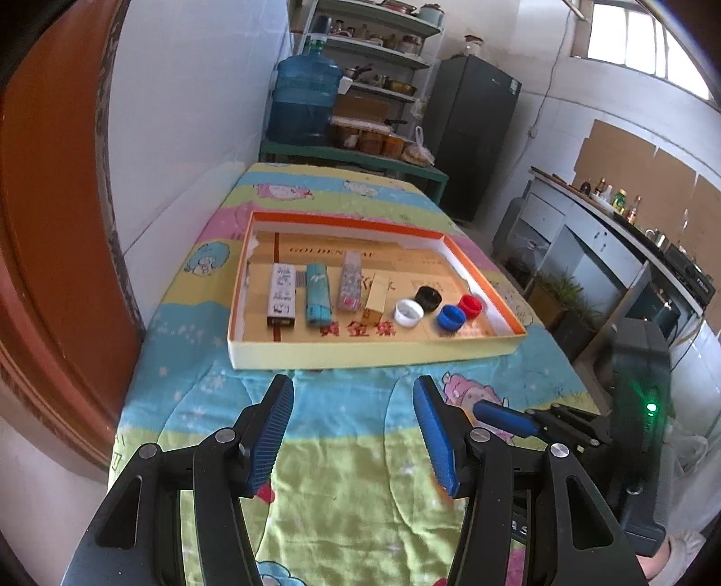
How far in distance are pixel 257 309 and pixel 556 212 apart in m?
1.521

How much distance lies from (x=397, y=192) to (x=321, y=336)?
1.892 ft

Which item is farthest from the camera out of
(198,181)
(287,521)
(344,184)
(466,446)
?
(344,184)

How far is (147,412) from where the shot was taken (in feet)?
0.491

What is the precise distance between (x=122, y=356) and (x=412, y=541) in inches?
9.80

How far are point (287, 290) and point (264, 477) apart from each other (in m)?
0.206

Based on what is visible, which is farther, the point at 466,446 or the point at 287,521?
the point at 287,521

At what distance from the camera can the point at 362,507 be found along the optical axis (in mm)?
146

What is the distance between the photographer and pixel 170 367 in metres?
0.183

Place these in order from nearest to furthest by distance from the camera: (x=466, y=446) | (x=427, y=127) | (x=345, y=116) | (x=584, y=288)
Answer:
(x=466, y=446) < (x=345, y=116) < (x=584, y=288) < (x=427, y=127)

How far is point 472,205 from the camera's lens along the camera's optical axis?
221.1 cm

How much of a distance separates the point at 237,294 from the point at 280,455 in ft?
0.450

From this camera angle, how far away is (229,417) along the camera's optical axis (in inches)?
6.71

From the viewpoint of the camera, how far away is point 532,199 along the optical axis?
1.274 m

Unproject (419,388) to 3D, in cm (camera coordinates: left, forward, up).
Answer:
(-2.7, 11.2, -3.4)

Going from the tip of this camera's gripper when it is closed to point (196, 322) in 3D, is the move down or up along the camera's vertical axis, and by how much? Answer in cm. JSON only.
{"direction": "up", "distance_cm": 2.3}

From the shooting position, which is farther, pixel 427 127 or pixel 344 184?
pixel 427 127

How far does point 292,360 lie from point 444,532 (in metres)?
0.170

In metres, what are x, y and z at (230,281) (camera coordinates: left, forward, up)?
(0.133, 0.273, 0.030)

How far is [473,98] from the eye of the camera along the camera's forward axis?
1.534 metres

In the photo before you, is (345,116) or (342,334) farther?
(345,116)

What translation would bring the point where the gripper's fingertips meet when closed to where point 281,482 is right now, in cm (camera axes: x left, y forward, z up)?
(4.6, 1.7, -7.5)

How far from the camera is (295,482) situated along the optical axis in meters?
0.150

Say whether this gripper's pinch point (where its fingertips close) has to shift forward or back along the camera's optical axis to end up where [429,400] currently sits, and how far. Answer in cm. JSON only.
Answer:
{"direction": "back", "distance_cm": 3.1}

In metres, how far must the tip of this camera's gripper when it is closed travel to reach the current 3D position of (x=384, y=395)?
0.096

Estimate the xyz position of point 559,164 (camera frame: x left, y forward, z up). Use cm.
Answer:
(-154.1, 146.0, 108.6)

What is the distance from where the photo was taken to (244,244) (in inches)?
10.80
